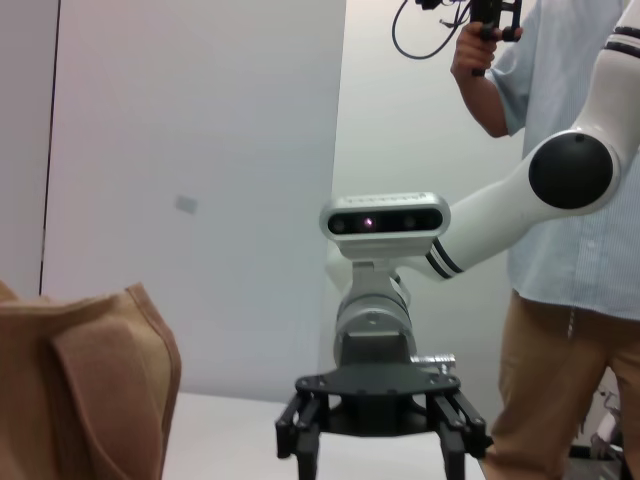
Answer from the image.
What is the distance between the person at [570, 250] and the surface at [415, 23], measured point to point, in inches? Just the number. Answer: 52.4
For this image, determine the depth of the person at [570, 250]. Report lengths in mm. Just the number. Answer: 1053
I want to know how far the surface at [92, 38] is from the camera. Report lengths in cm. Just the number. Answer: 85.0
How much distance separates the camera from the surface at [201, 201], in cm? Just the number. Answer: 86.7
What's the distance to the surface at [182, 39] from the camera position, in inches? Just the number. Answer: 33.2
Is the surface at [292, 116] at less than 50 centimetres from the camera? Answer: no
